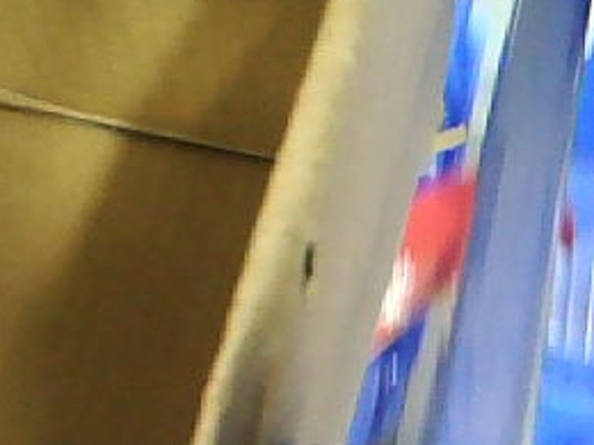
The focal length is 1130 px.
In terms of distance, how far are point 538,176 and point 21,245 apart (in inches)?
10.55

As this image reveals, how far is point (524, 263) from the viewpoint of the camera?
1.602ft

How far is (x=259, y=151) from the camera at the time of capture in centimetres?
34.3

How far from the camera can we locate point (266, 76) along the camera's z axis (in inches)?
12.39

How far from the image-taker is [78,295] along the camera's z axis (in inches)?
12.67

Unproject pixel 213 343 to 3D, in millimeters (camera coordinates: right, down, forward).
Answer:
(-24, 34, 320)

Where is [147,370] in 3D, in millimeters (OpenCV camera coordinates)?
(-41, 41, 311)

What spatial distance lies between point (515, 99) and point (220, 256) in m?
0.25

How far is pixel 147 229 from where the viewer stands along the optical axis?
333 millimetres

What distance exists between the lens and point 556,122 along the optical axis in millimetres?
532

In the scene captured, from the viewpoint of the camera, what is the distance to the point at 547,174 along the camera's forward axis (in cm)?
51.9

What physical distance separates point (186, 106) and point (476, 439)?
183 mm

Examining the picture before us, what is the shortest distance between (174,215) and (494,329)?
17.9 cm

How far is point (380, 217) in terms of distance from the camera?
19.7 centimetres

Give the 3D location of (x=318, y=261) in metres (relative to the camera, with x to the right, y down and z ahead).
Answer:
(0.002, 0.004, 0.128)

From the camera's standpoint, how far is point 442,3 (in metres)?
0.23

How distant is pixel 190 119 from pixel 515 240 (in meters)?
0.20
